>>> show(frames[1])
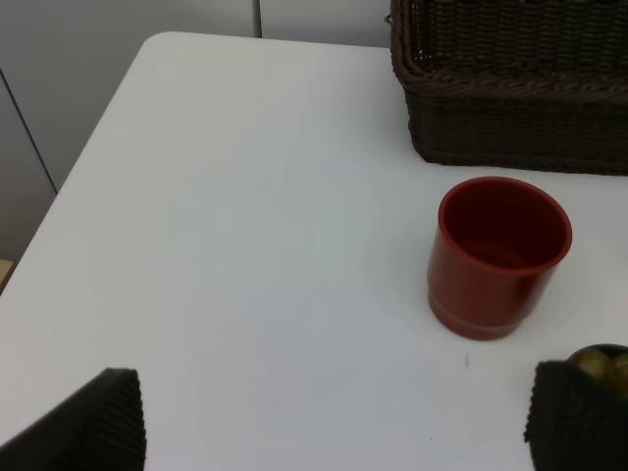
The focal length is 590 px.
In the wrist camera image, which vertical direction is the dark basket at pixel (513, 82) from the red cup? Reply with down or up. up
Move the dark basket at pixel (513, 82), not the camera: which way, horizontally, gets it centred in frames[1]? left
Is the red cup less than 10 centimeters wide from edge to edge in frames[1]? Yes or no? Yes
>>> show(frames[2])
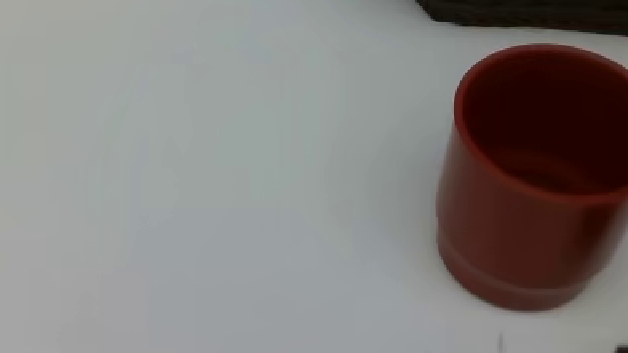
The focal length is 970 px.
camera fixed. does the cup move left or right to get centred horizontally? left
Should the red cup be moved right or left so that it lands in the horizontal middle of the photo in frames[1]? left
